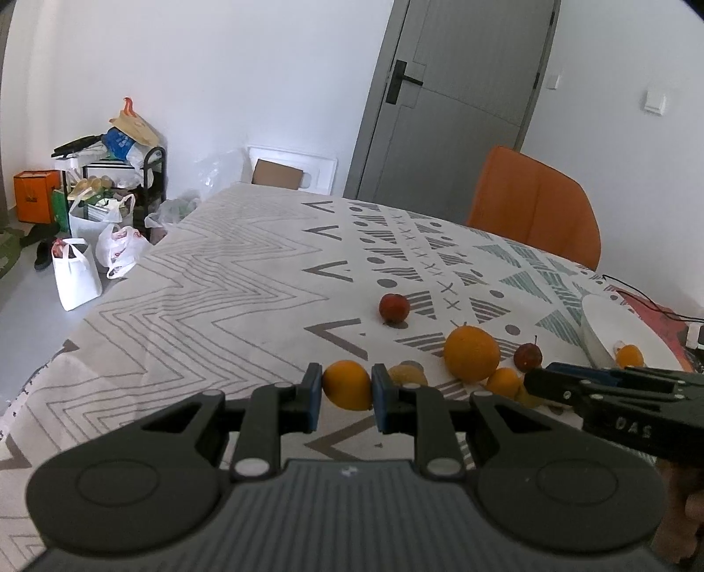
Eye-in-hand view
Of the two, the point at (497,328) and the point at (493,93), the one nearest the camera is the point at (497,328).
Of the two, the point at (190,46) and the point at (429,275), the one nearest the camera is the point at (429,275).
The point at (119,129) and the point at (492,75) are 188.9 cm apart.
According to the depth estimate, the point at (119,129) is 116.7 cm from the camera.
